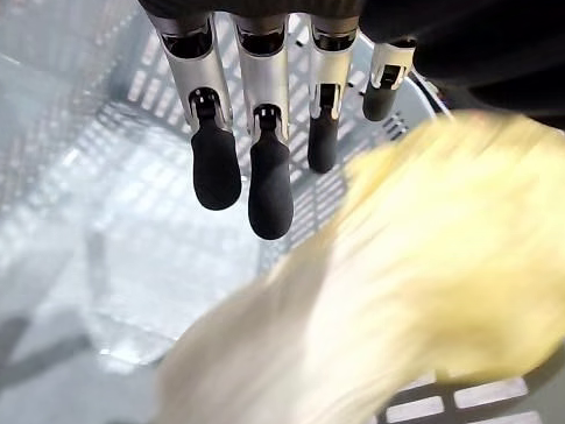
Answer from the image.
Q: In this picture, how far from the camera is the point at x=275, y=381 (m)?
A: ~0.158 m
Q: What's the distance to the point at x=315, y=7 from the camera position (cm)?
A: ~9.0 cm
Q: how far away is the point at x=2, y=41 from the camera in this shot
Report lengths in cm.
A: ~17.6 cm
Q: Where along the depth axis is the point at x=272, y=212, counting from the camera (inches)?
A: ~5.0 in
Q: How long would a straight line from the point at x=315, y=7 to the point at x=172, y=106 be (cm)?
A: ~30.3 cm
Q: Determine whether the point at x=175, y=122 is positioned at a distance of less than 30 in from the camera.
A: yes
